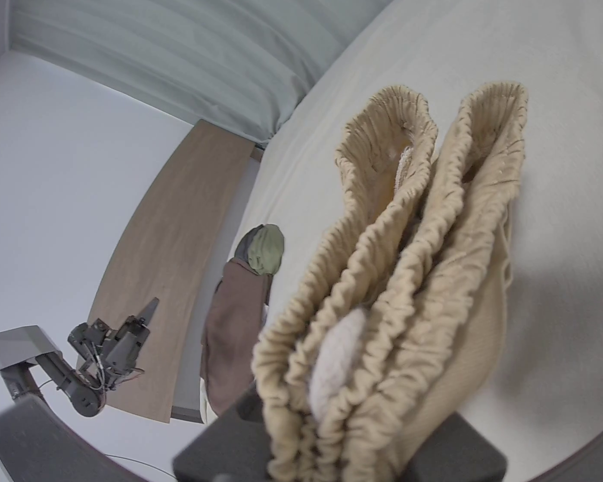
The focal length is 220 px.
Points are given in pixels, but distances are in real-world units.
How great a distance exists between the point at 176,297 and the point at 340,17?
54.43 inches

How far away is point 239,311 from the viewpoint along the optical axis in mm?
469

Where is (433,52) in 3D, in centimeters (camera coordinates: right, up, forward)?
(19.2, 29.0, 23.2)

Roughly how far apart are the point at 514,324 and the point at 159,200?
47.78 inches

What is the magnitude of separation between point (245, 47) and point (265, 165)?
23.90 inches

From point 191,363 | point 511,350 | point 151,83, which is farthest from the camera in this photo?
point 151,83

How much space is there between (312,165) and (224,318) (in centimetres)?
40.0

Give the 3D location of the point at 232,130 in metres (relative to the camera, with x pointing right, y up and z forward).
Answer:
(-0.449, 0.675, 1.288)

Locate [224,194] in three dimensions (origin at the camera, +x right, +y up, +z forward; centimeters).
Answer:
(-40.9, 23.8, 114.4)

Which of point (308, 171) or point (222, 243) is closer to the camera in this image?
point (308, 171)

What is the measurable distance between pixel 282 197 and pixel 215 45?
97.4 cm

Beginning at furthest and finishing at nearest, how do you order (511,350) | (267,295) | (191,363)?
(191,363), (267,295), (511,350)

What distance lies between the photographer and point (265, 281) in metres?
0.466

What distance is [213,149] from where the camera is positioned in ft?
3.971

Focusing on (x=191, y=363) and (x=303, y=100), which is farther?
(x=303, y=100)

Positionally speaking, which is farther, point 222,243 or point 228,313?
point 222,243

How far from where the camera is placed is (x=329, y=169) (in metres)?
0.402

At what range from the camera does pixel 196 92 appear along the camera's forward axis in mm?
1100

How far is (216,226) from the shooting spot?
3.484ft

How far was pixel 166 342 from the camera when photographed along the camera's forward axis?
0.775 m

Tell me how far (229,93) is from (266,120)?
0.876 ft

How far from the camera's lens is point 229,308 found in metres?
0.495

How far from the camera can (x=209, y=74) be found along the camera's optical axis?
100.4cm
